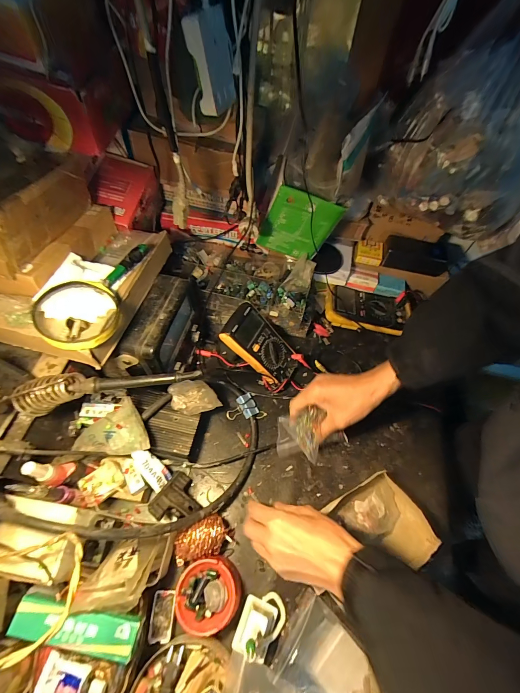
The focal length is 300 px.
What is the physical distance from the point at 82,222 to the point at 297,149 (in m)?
0.353

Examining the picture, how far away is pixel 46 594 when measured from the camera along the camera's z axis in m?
0.373

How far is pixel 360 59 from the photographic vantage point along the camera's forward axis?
496mm

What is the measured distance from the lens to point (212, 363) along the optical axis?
630 millimetres

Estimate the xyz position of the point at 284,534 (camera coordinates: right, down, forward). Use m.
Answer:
(0.028, 0.218, 0.353)

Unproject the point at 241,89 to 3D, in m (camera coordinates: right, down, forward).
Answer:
(-0.022, -0.301, 0.355)

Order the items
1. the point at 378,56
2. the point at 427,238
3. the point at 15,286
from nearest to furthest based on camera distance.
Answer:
the point at 15,286
the point at 378,56
the point at 427,238

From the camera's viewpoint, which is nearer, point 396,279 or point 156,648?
point 156,648

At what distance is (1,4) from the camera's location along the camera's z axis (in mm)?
313

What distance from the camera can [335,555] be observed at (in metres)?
0.326

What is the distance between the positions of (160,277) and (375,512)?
20.08 inches

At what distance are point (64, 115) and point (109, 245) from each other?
16.9 cm

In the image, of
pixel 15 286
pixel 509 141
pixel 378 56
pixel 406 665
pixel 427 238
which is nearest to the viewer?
pixel 406 665

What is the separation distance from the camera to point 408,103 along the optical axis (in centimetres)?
48.4

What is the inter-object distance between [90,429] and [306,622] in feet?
1.326

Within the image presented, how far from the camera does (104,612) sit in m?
0.353

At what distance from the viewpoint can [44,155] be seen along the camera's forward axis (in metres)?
0.402

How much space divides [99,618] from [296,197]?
635 millimetres

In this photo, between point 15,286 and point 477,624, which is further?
point 15,286

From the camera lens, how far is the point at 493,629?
9.87 inches

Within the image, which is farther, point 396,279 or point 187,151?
point 396,279

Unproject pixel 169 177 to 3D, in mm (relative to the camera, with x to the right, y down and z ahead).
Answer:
(-169, -318, 570)

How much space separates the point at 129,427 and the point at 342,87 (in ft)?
2.176
